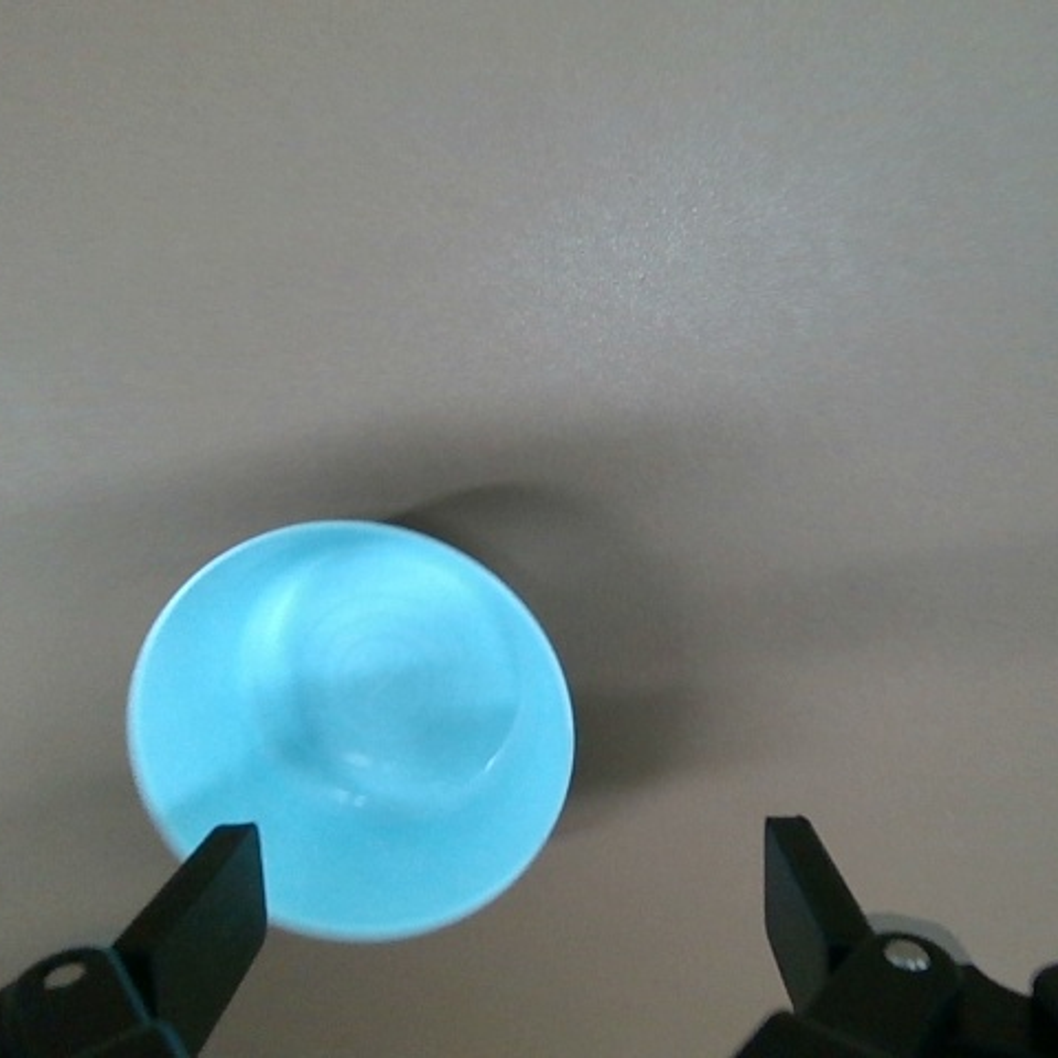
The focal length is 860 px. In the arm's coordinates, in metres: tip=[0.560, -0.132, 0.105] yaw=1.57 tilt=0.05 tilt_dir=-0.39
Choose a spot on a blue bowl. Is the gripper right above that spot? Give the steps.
Blue bowl: pixel (349, 693)
Where the gripper would land: (540, 673)
Offset right in the image ~ -0.064 m
Offset up in the image ~ -0.011 m
Image right, in the arm's axes = (cos(yaw), sin(yaw)) = (cos(1.57), sin(1.57)) = (0.001, 1.000)
Image up, in the arm's axes = (-sin(yaw), cos(yaw)) = (-1.000, 0.001)
Move = offset right * image right + offset up * image up = -0.064 * (0.001, 1.000) + (-0.011) * (-1.000, 0.001) = (0.011, -0.064) m
Target = tip + move = (0.560, -0.132) + (0.011, -0.064) = (0.571, -0.196) m
Length of the move = sqrt(0.011**2 + (-0.064)**2) = 0.065 m
Lined up (within 0.02 m)? 0.065 >= 0.02, so no
